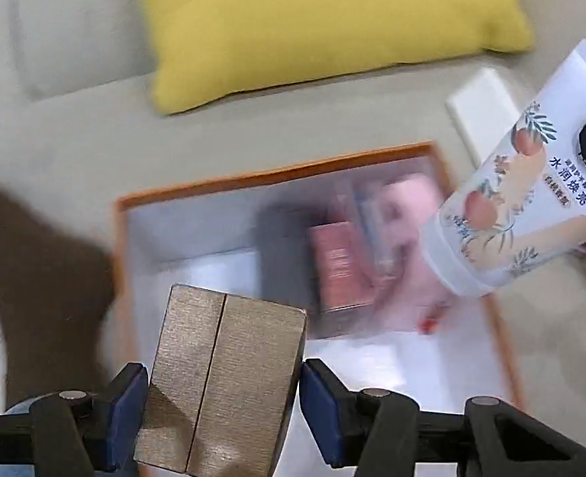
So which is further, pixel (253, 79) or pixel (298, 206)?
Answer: pixel (253, 79)
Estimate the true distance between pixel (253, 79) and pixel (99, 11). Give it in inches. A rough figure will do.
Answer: 9 inches
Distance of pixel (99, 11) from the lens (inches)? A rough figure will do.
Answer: 21 inches
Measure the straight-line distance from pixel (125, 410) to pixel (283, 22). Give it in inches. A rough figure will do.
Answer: 17 inches
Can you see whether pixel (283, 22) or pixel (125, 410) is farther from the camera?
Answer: pixel (283, 22)
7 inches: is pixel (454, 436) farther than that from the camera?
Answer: no
